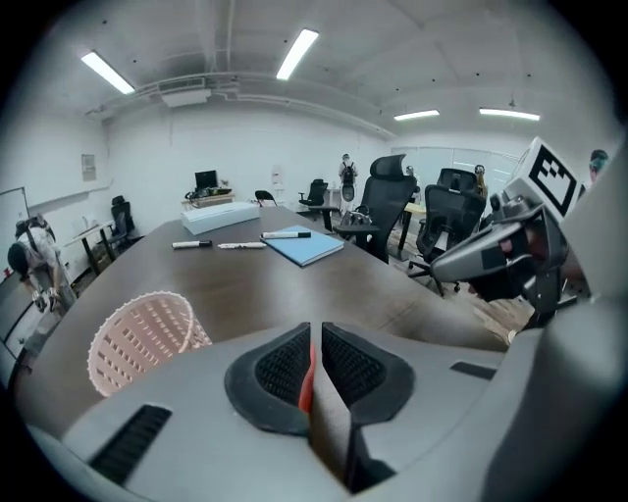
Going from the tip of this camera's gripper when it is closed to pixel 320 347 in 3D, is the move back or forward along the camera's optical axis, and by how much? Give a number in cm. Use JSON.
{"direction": "forward", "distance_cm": 4.5}

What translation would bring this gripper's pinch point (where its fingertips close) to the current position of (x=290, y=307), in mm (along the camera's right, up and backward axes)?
(-45, -33, -105)

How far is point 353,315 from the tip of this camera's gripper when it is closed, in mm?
112

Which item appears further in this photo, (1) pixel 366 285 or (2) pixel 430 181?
(2) pixel 430 181

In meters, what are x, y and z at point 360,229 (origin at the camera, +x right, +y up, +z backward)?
(0.212, 0.097, -0.674)

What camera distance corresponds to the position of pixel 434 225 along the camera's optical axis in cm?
112.6

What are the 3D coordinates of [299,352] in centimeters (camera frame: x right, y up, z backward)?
(-1.1, -6.9, -8.8)

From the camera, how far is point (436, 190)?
98.7 cm

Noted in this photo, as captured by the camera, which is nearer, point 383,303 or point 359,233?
point 383,303

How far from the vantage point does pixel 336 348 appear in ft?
0.282

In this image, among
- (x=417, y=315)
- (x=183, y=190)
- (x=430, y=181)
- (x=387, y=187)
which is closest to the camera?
(x=417, y=315)

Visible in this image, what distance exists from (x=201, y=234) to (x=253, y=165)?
336.9 centimetres

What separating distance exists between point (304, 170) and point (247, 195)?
63.03 inches

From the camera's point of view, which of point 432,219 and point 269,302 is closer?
point 269,302

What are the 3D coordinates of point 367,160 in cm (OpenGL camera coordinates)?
(171.1, 297.7, -429.3)

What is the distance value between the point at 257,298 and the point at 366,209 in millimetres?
1023

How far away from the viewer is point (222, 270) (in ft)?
0.960

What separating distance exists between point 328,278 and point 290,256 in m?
0.109

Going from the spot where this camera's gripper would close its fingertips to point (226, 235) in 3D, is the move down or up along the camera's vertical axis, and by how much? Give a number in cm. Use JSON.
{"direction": "up", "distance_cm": 10.5}

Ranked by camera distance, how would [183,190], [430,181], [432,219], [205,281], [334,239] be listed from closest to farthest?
[205,281], [334,239], [432,219], [183,190], [430,181]

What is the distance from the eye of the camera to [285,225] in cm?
58.4

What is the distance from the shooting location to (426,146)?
327.4cm

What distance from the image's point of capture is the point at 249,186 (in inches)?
125.47

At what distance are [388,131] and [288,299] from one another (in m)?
5.960

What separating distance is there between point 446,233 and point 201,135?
452.2 cm

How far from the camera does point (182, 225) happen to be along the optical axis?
60.7 cm

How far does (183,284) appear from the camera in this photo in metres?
0.235
